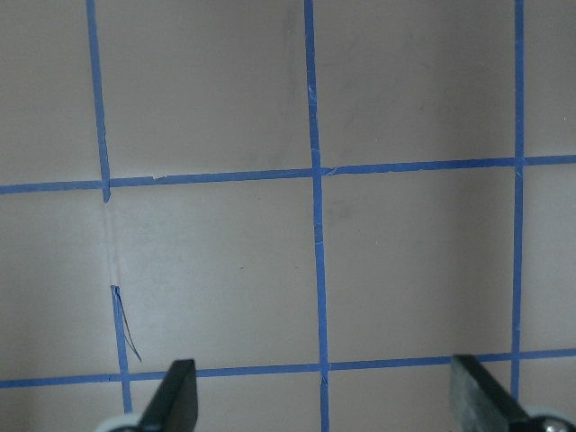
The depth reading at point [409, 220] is 49.7 cm.
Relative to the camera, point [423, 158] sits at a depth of 48.8 cm.
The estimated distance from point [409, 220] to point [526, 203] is 13.9 cm.
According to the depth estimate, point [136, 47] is 46.9 cm from the camera.
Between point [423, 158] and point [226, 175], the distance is 23.0 cm.
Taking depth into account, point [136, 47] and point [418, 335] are 47.3 cm apart.
